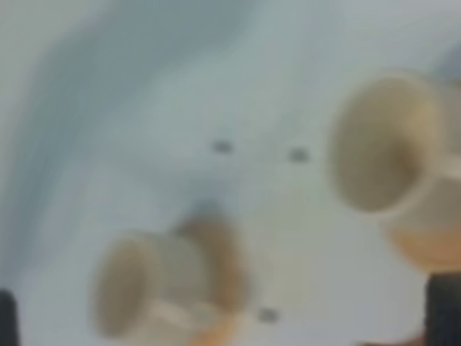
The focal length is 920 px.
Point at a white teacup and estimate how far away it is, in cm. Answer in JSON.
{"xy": [448, 150], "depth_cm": 29.8}
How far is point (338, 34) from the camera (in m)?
0.41
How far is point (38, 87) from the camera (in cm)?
63.0
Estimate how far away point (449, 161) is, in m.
0.30
